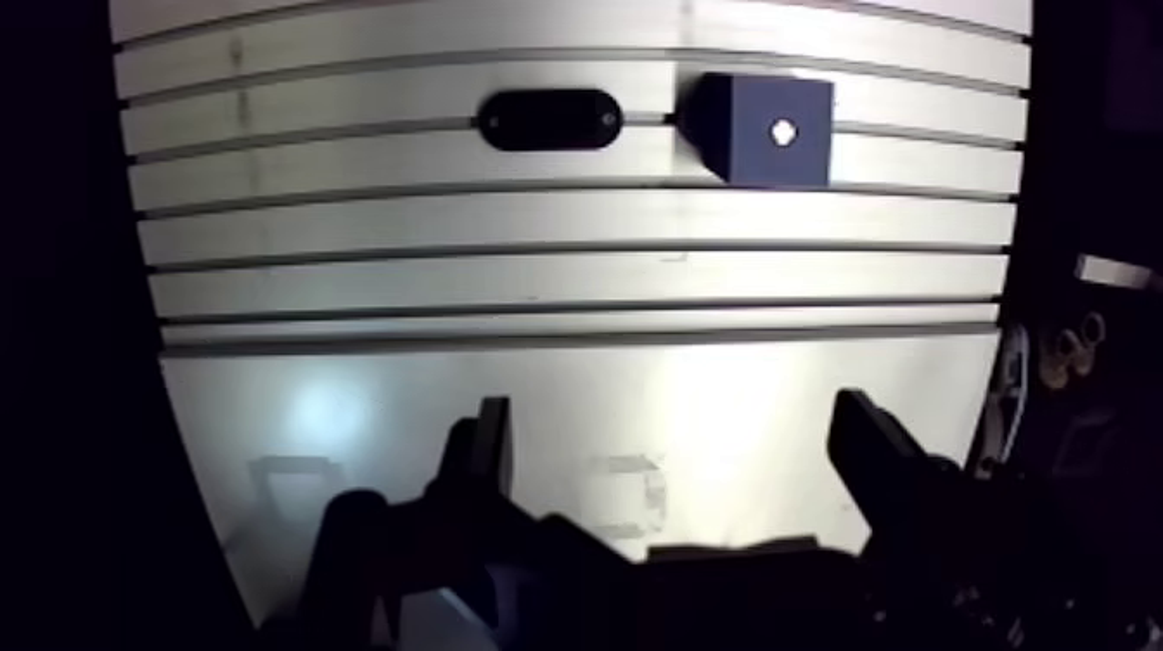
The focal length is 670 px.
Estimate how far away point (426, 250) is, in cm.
51.7
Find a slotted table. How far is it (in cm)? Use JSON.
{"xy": [571, 277], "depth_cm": 52.4}
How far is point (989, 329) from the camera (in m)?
0.54
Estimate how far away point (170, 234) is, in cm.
49.7
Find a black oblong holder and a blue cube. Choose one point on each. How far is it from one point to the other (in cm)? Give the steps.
Black oblong holder: at (551, 120), depth ≈ 45.9 cm
Blue cube: at (765, 128), depth ≈ 41.2 cm
Gap across the image ≈ 14.4 cm
Depth gap = 45.9 − 41.2 = 4.7 cm
Straight-line distance = √(gap across the image² + depth gap²) = √(14.4² + 4.7²) = 15.1 cm
